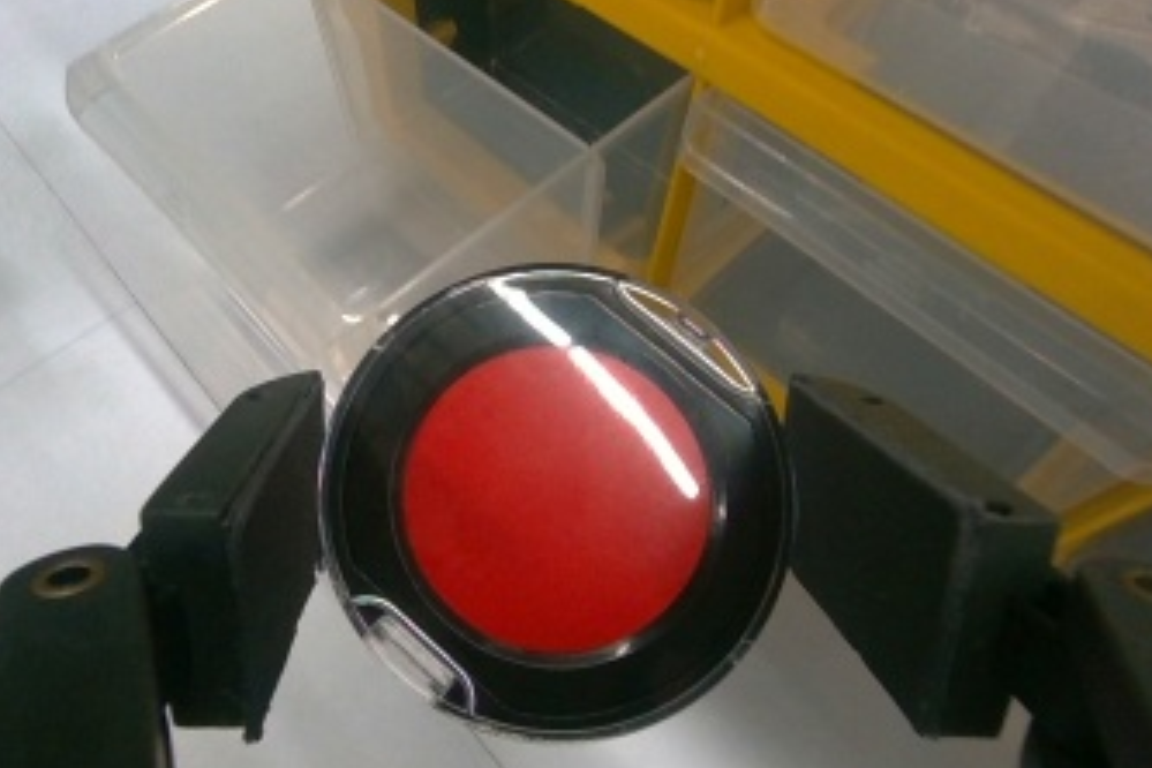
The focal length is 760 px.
What's the round red disc seen at (558, 496)'s width, in meters? Digits only. 0.03
The round red disc seen at (558, 496) is how far from the camera, in meters? Digits only. 0.08
